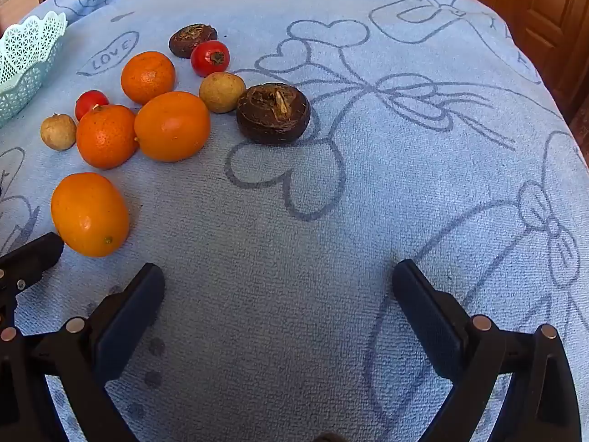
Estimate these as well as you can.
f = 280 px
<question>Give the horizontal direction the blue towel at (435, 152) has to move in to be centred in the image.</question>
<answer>left</answer>
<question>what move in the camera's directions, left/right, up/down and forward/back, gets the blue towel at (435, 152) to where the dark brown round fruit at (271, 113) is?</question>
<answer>0.096 m to the left, then 0.017 m up, then 0.008 m back</answer>
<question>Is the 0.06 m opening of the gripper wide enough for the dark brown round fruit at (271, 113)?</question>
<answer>yes</answer>
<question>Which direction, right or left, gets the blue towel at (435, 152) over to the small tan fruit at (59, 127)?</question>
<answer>left</answer>
